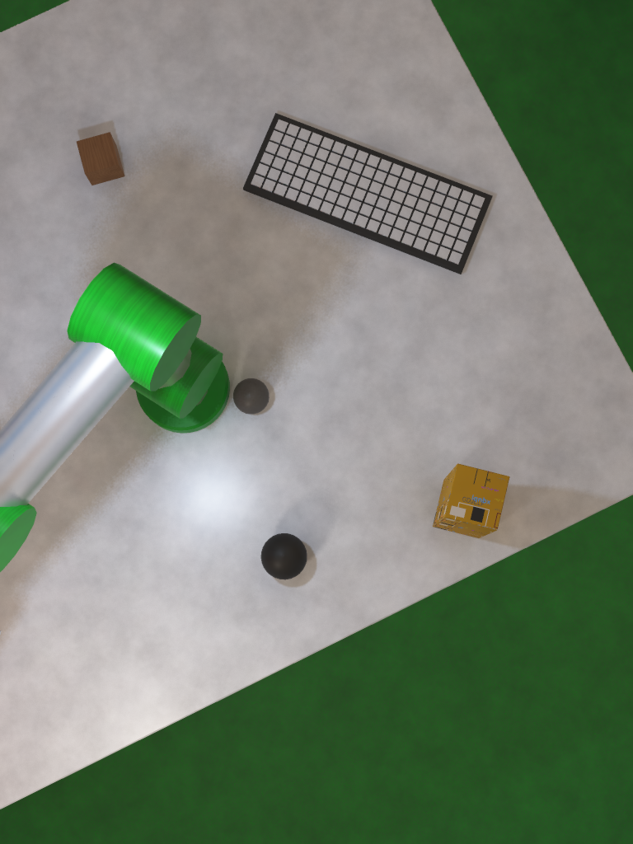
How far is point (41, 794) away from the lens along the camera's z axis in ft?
8.365

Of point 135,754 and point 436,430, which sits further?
point 135,754

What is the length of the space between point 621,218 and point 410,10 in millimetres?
1019

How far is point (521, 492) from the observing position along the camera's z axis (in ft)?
5.760

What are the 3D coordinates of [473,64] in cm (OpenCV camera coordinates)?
(36.5, -83.1, 277.1)

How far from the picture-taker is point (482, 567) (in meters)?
1.741

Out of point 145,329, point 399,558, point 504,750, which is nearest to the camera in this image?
point 145,329

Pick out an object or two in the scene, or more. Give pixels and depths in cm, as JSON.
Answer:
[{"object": "ball", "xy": [283, 556], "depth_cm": 168.2}, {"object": "box", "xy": [471, 501], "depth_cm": 154.2}]

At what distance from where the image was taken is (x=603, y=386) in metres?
1.776

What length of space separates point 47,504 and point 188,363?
385 millimetres

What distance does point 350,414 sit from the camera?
1.778m

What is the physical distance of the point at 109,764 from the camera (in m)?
2.556

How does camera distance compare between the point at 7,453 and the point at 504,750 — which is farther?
the point at 504,750

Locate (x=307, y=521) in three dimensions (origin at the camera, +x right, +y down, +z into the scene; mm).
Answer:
(-14, 146, 1756)

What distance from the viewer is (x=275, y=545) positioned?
1691mm

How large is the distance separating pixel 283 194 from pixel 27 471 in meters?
0.668

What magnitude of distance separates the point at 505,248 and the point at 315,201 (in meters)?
0.298

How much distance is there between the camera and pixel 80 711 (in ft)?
5.651
